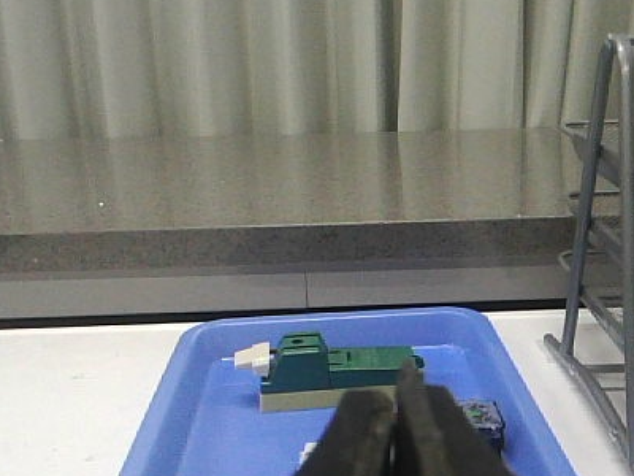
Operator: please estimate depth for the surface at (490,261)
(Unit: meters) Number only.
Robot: 0.744
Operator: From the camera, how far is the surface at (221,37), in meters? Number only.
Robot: 1.309
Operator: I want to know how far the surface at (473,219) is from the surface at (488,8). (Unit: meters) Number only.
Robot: 0.641
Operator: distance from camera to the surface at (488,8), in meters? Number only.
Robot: 1.253
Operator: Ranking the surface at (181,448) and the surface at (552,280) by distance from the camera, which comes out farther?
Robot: surface at (552,280)
